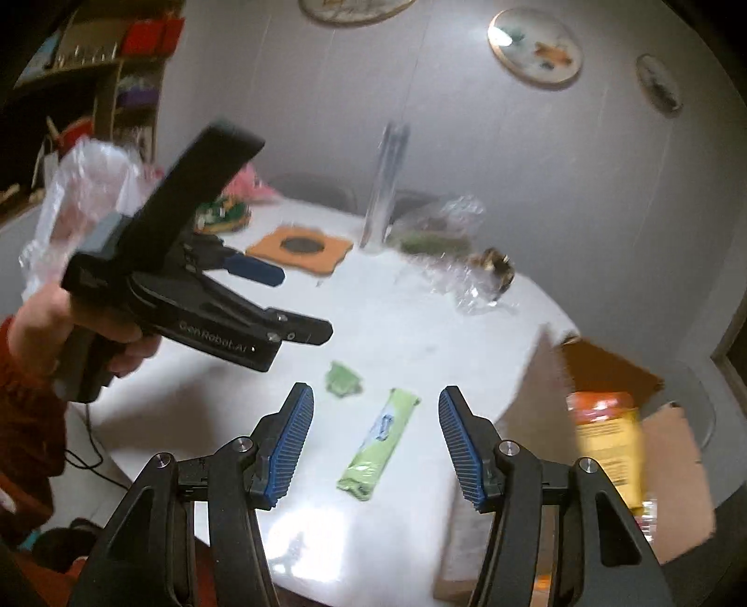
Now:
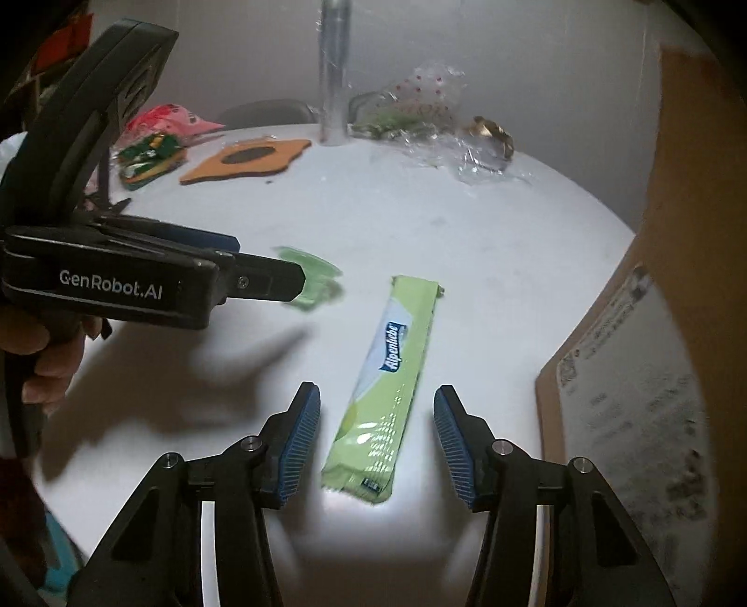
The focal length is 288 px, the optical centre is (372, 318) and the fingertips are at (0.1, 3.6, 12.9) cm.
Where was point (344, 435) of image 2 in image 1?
[354, 465]
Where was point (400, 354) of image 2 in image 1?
[388, 432]
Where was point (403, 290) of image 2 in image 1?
[396, 397]
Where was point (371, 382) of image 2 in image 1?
[370, 444]
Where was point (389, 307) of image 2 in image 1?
[386, 406]
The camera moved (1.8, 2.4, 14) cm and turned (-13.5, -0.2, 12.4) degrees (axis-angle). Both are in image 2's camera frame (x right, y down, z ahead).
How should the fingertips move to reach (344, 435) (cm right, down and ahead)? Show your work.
Same point in image 1: (354, 465)
Lens distortion: too large to triangulate
Depth by eye ≈ 11.6 cm
Right of the camera ≈ -1.2 cm
Down from the camera ≈ 5.0 cm
Offset = (right, down, depth) - fingertips = (-1.2, 5.0, 11.6) - (0.1, 3.6, 12.9) = (-1.3, 1.4, -1.3) cm
Would closing now pinch that exact spot? yes
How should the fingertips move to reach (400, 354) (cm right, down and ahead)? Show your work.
Same point in image 1: (388, 432)
Lens distortion: small
Corrected for the turn = (388, 432) rotated by (13.5, 0.2, -12.4) degrees = (404, 354)
Shift in x = 404 - 400 = 4 px, too small to triangulate
Depth by eye ≈ 14.3 cm
Right of the camera = (x - centre x) * depth / focal length = (400 - 372) * 14.3 / 288 = 1.4 cm
Down from the camera = (y - centre y) * depth / focal length = (354 - 318) * 14.3 / 288 = 1.8 cm
Offset = (right, down, depth) - fingertips = (1.4, 1.8, 14.3) - (0.1, 3.6, 12.9) = (1.3, -1.8, 1.4) cm
Would closing now pinch that exact spot? no
